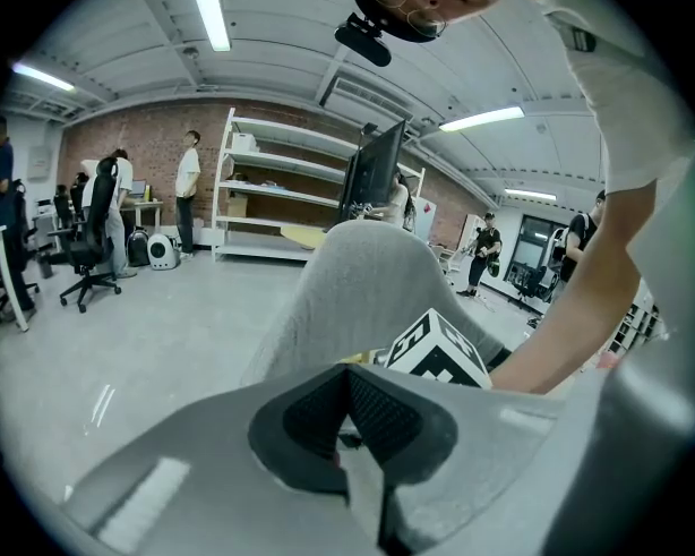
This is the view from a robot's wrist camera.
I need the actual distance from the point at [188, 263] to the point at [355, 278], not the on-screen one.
239.0 cm
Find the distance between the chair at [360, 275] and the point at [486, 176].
458.9 cm
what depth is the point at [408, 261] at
32.8 cm
